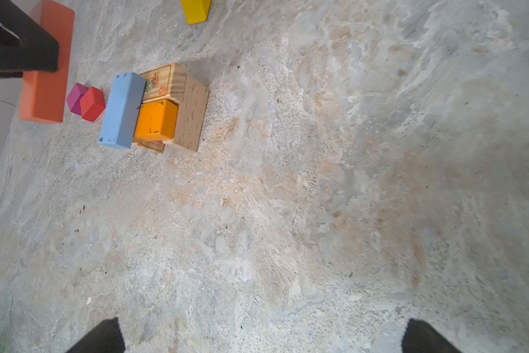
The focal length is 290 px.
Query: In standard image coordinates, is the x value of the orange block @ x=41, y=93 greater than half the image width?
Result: no
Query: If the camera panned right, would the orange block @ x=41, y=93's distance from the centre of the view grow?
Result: yes
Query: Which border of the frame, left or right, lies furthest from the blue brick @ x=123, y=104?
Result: right
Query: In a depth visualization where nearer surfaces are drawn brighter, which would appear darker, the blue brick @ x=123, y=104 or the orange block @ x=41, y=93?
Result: the blue brick
